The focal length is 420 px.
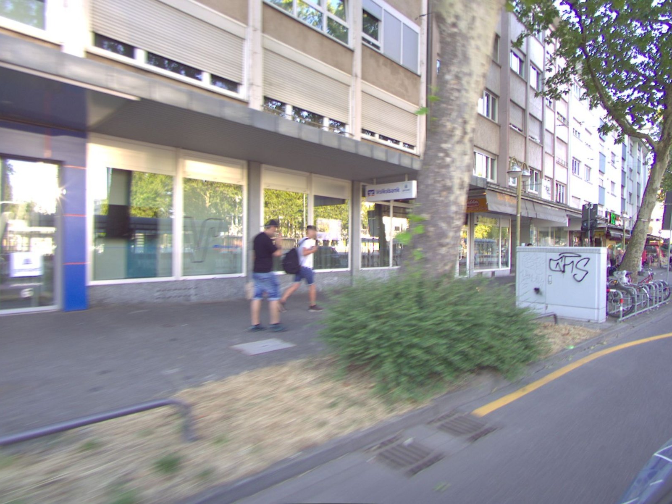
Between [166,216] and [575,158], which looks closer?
[166,216]

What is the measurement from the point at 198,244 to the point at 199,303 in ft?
4.49

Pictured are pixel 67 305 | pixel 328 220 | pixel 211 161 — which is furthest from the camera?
pixel 328 220

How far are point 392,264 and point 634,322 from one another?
23.5 ft

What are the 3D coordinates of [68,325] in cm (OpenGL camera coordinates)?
(-385, -101, -596)

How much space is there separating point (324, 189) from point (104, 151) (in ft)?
18.5

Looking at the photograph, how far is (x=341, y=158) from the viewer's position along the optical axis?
9.54 metres

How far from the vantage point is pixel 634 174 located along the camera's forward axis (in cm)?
5087

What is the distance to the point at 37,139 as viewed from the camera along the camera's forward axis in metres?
6.42

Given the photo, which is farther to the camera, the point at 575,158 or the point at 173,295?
the point at 575,158

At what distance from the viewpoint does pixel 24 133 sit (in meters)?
6.32

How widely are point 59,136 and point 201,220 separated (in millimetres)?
3098

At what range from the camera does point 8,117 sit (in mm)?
6223

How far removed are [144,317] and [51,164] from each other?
2913 millimetres

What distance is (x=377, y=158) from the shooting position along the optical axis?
9629 millimetres

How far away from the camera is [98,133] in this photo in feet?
23.8

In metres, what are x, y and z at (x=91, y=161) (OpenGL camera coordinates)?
(-4.25, 1.51, -7.19)

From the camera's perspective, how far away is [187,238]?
856 cm

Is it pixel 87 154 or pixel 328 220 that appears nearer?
pixel 87 154

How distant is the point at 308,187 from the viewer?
36.2ft

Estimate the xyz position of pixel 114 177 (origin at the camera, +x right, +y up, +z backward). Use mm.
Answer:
(-4175, 1358, -7790)

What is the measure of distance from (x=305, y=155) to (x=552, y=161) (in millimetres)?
22826

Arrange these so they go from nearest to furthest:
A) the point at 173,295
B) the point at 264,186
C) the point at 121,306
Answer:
the point at 121,306 < the point at 173,295 < the point at 264,186
